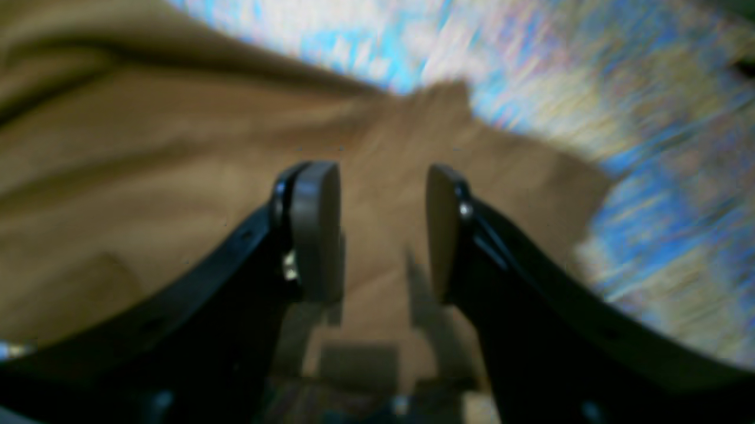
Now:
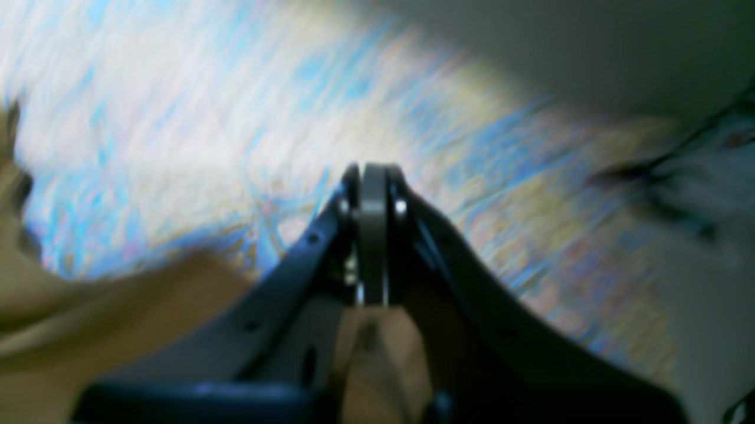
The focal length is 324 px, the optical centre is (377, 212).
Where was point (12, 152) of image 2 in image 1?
out of view
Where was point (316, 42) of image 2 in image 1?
out of view
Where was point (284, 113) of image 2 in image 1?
out of view
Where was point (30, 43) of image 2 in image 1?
out of view
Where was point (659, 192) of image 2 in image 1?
out of view
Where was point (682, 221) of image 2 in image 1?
out of view
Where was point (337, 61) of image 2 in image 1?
out of view
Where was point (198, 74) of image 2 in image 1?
out of view
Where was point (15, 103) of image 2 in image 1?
out of view
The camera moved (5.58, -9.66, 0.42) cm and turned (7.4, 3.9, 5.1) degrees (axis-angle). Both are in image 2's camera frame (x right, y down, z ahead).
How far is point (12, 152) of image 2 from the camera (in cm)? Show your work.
Same point in image 1: out of view, so can't triangulate
Depth by eye: about 23.3 cm
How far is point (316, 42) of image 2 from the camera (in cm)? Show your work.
Same point in image 1: out of view, so can't triangulate
Depth by eye: about 36.6 cm
